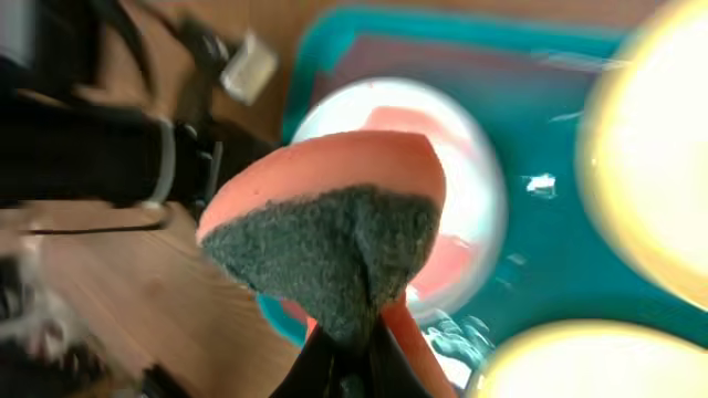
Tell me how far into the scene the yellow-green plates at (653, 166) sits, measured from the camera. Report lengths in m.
0.206
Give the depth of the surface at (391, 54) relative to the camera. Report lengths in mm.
289
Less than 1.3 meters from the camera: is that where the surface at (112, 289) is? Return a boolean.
True
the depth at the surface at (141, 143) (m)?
0.217
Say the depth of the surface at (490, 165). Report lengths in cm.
25.7
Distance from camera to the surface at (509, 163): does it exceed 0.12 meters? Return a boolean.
True
